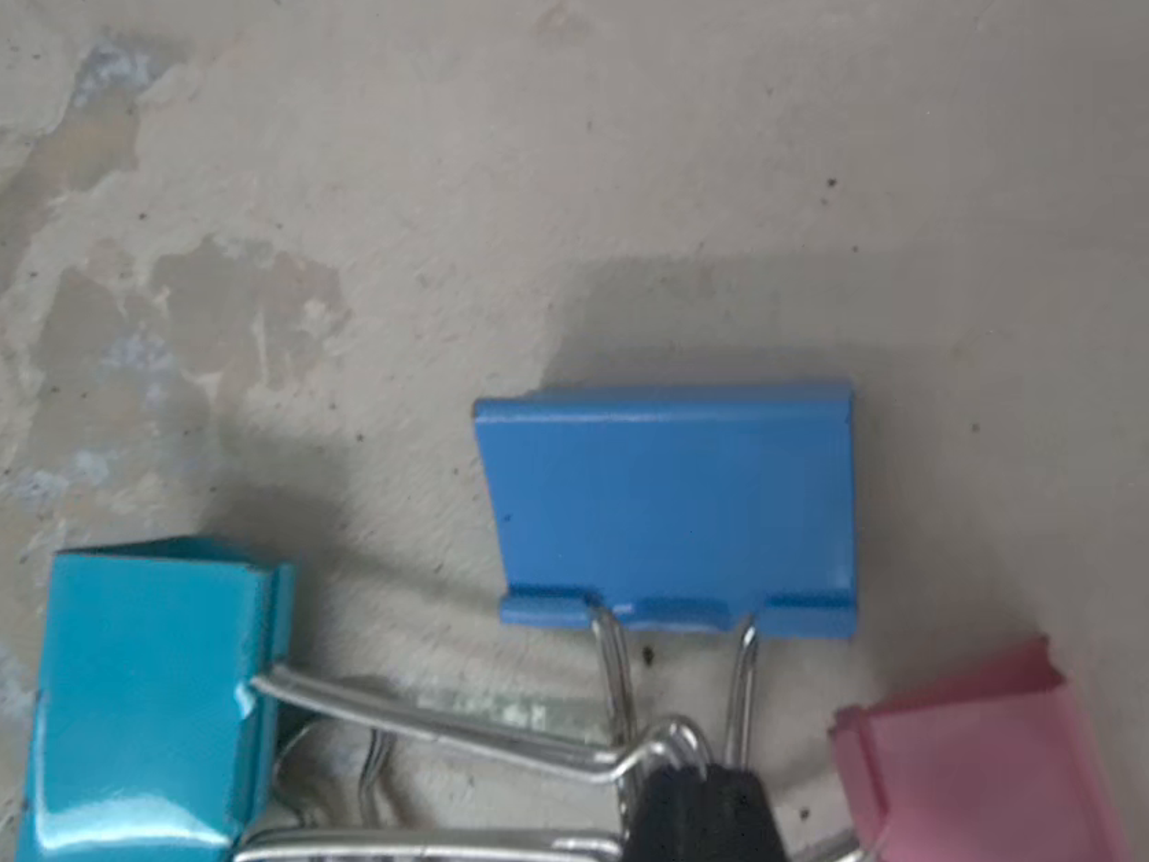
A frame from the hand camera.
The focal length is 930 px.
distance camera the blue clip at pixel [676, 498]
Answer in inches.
From the viewpoint of this photo, the blue clip at pixel [676, 498] is 4.9 in away.
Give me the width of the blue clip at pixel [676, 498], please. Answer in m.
In reality, the blue clip at pixel [676, 498] is 0.033 m wide.
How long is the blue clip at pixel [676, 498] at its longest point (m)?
The longest visible dimension of the blue clip at pixel [676, 498] is 0.050 m.
